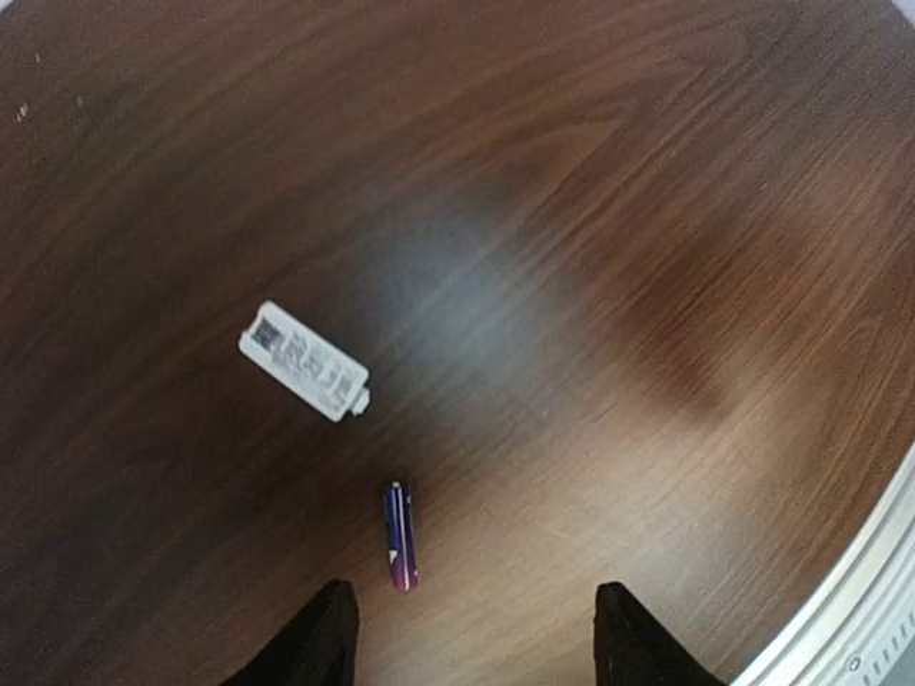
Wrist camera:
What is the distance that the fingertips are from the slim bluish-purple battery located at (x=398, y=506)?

91 mm

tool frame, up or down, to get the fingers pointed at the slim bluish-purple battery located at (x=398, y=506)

down

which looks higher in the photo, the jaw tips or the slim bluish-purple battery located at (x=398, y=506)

the slim bluish-purple battery located at (x=398, y=506)

